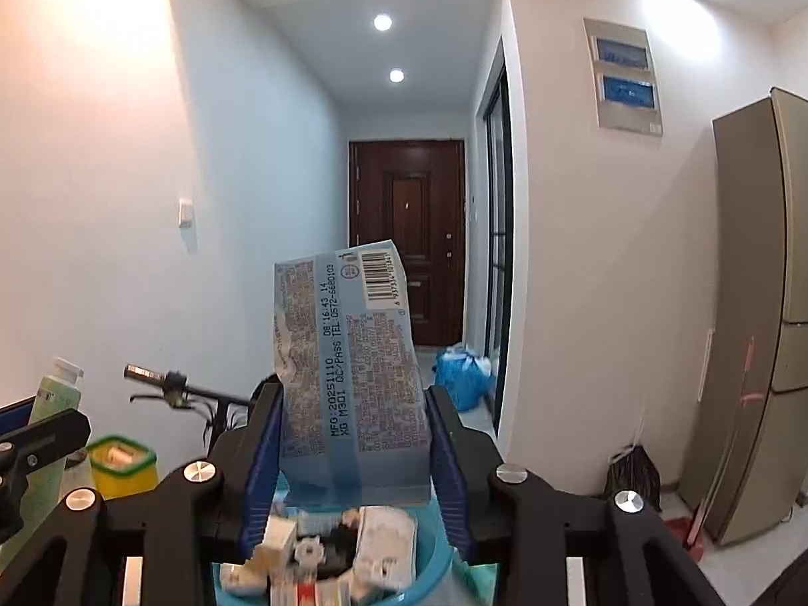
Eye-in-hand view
If the robot picked up the light blue printed packet and carried it over to the blue basin at (421, 581), would it move up or down in the image? down
Would carrying the light blue printed packet to the blue basin at (421, 581) move it farther from the camera or closer to the camera? farther
Check this for me: is the light blue printed packet narrower than 7 cm? Yes
